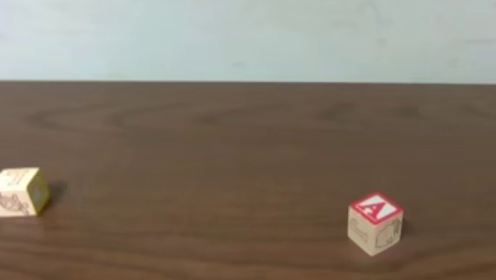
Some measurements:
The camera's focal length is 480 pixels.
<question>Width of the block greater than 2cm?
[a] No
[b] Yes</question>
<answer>b</answer>
